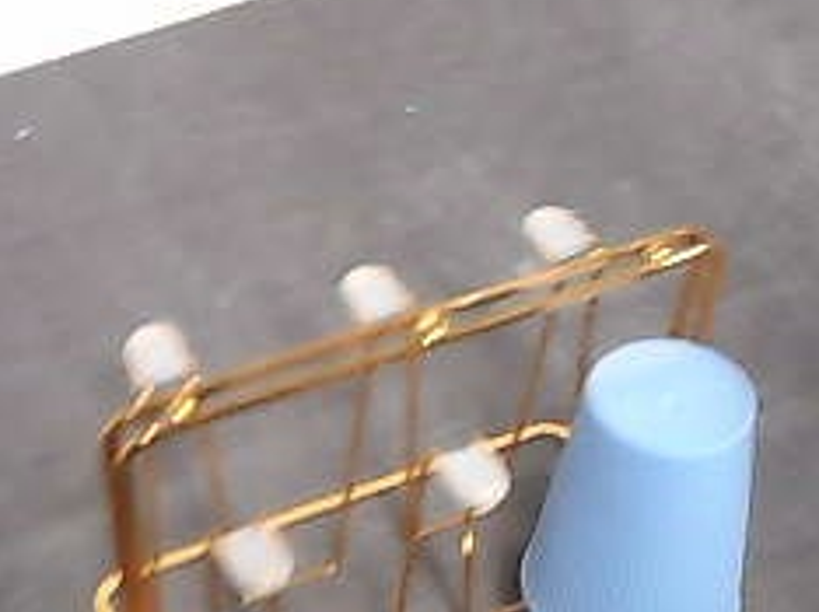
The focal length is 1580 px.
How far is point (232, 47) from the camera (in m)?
0.93
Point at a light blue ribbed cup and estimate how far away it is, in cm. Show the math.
Location: (635, 557)
Opposite edges: (546, 497), (748, 515)
Apparent size = sqrt((748 - 546)^2 + (515 - 497)^2) = 203 px
True size ≈ 7.1 cm
Distance = focal length * true size / apparent size = 1580 * 7.1 / 203 = 55.3 cm
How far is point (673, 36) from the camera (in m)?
0.92
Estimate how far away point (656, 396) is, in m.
0.55
